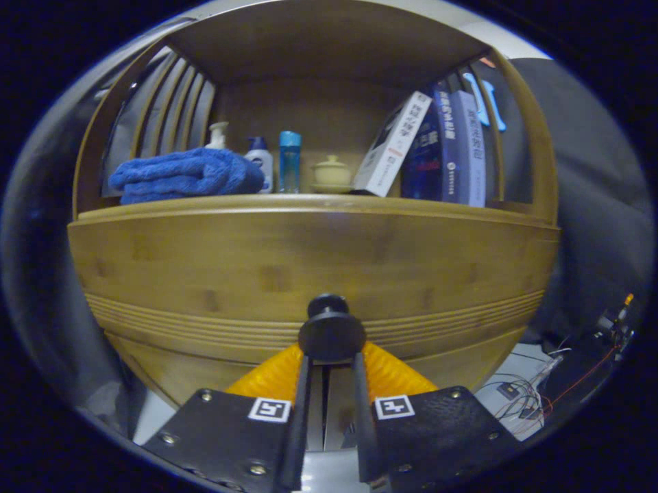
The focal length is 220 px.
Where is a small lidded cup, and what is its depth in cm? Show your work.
Pixel: (332, 173)
Endpoints: (313, 173), (351, 174)
Span in pixels = sqrt((351 - 313)^2 + (174 - 173)^2) = 38 px
True span: about 6.6 cm
Distance = focal length * true span / span in pixels = 220 * 6.6 / 38 = 38.2 cm
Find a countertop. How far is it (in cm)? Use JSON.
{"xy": [307, 203], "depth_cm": 12.9}
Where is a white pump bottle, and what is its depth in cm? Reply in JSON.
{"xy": [260, 158], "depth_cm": 37.0}
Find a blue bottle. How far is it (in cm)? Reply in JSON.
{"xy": [290, 161], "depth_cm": 36.8}
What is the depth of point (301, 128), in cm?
42.7
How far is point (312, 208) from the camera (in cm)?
12.9
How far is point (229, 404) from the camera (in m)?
0.063
